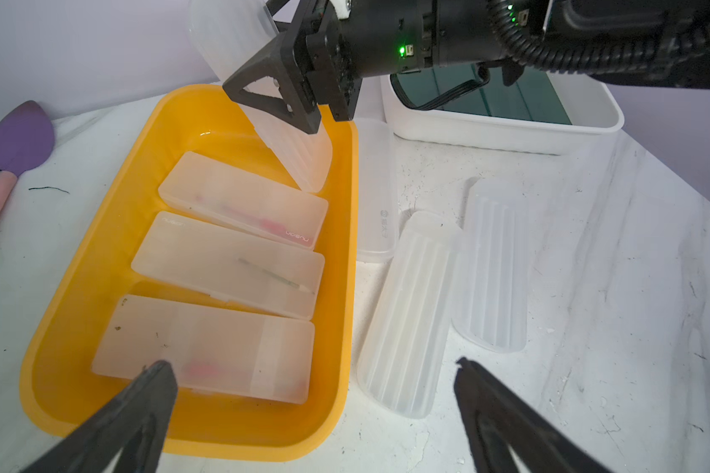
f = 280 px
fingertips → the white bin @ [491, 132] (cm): 43
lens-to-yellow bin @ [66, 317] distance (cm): 23
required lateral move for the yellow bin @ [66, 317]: left
